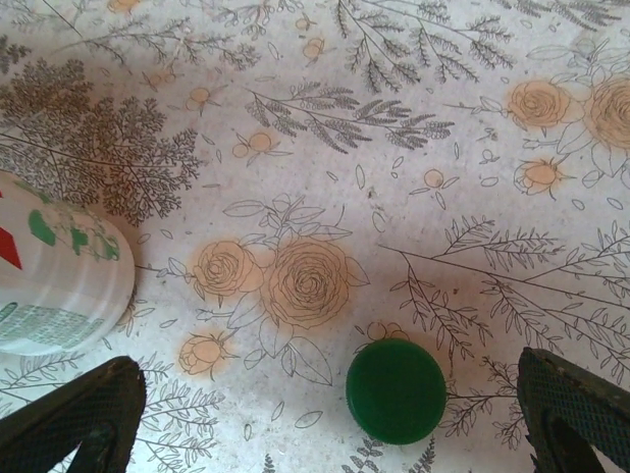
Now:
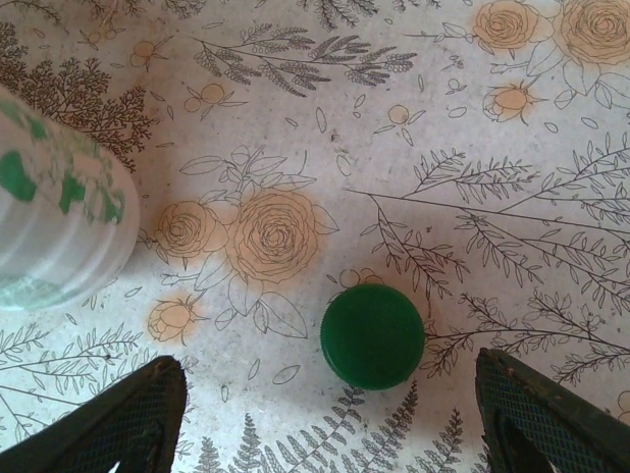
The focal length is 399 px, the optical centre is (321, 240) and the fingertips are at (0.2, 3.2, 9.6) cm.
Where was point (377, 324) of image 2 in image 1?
[402, 379]
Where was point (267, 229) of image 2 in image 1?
[301, 276]
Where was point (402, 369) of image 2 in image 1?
[421, 426]
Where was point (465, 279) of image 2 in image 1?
[487, 343]
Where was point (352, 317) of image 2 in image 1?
[376, 369]
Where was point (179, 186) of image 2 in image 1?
[221, 226]
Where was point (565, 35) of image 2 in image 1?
[595, 118]
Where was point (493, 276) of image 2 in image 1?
[515, 343]
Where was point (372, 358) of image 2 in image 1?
[395, 412]
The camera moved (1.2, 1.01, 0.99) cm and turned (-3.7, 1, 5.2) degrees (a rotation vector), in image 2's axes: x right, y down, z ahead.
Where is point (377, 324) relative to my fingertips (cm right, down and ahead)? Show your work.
Same point in image 1: (402, 379)
Lens distortion: small
Without the rotation = (402, 379) rotated by (3.7, -1, -5.2) degrees = (404, 343)
Parallax in x = 404 - 377 = 27 px
Pixels from centre = 404 - 321 = 83 px
Depth = (focal length * move right - pixels from centre * move ahead) / parallax = (399 * 1.2 - 83 * 0.99) / 27 = (478.8 - 82.17) / 27 = 396.63 / 27 = 14.7 cm
Right of the camera = (x - centre x) * depth / focal length = (377 - 321) * 14.7 / 399 = 2.1 cm
Down from the camera = (y - centre y) * depth / focal length = (324 - 240) * 14.7 / 399 = 3.1 cm
Offset = (right, down, depth) - fingertips = (2.1, 3.1, 14.7) - (0.2, 3.2, 9.6) = (1.9, -0.1, 5.1) cm
Would closing now pinch that exact spot? no
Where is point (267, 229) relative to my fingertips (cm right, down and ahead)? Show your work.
Same point in image 1: (301, 276)
Lens distortion: small
Without the rotation = (301, 276) rotated by (3.7, -1, -5.2) degrees = (296, 252)
Parallax in x = 296 - 267 = 29 px
Pixels from centre = 296 - 321 = -25 px
Depth = (focal length * move right - pixels from centre * move ahead) / parallax = (399 * 1.2 - (-25) * 0.99) / 29 = (478.8 - (-24.75)) / 29 = 503.55 / 29 = 17.4 cm
Right of the camera = (x - centre x) * depth / focal length = (267 - 321) * 17.4 / 399 = -2.4 cm
Down from the camera = (y - centre y) * depth / focal length = (229 - 240) * 17.4 / 399 = -0.5 cm
Offset = (right, down, depth) - fingertips = (-2.4, -0.5, 17.4) - (0.2, 3.2, 9.6) = (-2.6, -3.7, 7.8) cm
Would closing now pinch that exact spot? no
